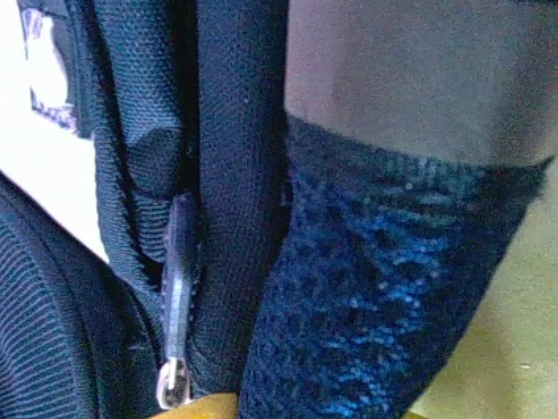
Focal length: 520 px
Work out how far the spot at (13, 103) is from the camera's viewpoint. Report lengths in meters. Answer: 0.125
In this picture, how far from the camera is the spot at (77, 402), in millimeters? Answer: 120
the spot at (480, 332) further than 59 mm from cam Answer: Yes
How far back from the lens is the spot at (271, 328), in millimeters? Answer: 61
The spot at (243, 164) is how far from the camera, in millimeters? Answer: 75
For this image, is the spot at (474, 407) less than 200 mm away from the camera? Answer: Yes
